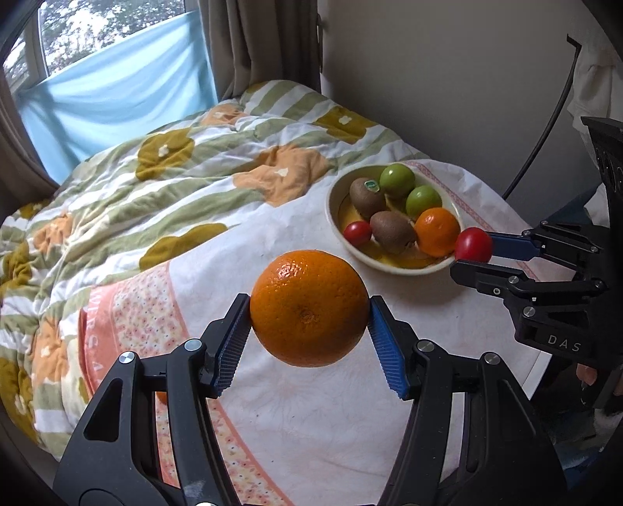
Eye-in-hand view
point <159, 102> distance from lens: 95.9 centimeters
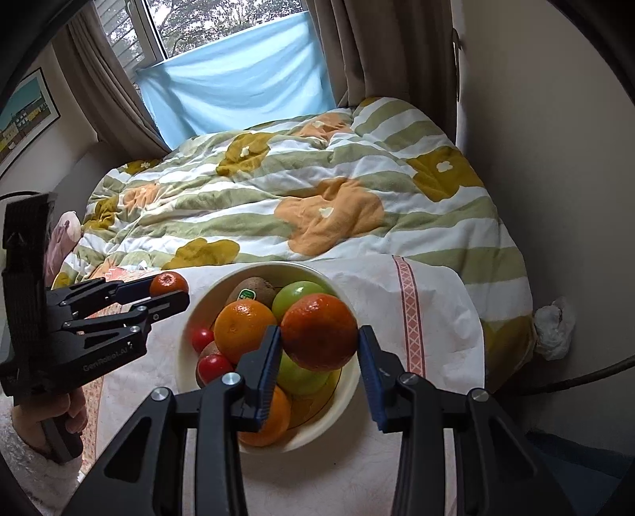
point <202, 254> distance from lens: 60.9 centimeters
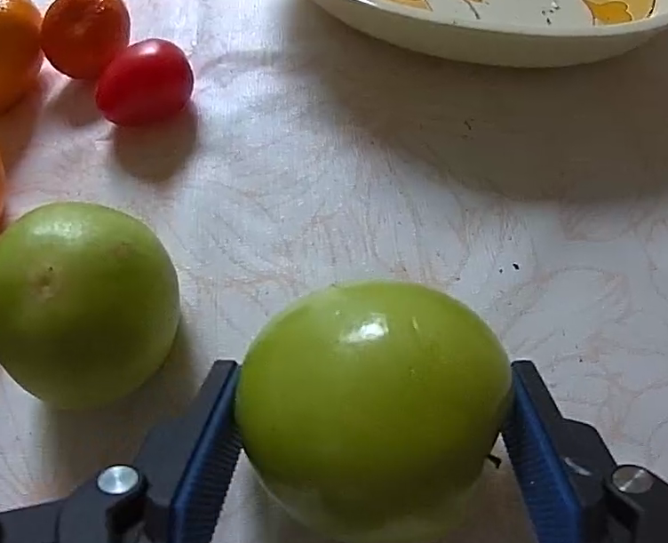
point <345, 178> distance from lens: 16.3 centimeters
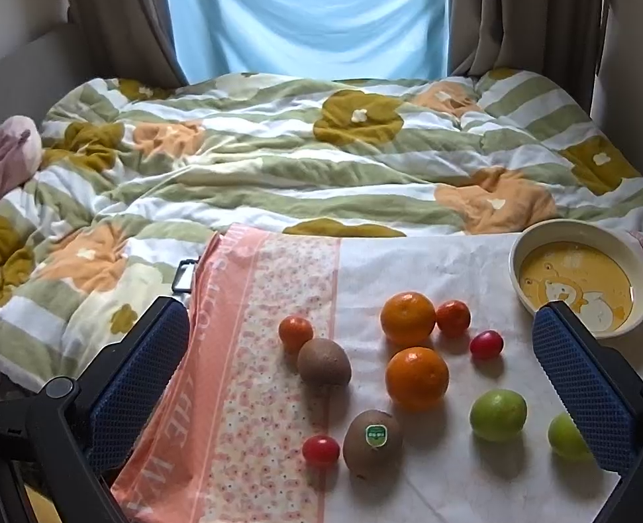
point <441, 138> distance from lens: 94.4 centimeters
